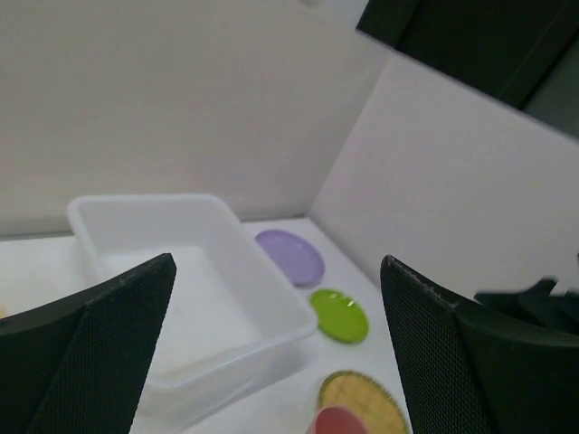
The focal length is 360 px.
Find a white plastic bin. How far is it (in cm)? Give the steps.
Pixel: (236, 311)
Opposite edges: (165, 196), (238, 394)
Span in pixels = √((238 - 165)² + (394 - 196)²) = 211 px
Real span ≈ 39.7 cm
Depth = focal length · real span / span in pixels = 360 · 39.7 / 211 = 67.7 cm
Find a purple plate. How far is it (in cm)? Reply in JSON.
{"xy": [300, 261], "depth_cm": 94.5}
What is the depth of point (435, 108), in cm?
87.4
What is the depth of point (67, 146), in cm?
61.3
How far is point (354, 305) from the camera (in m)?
0.865
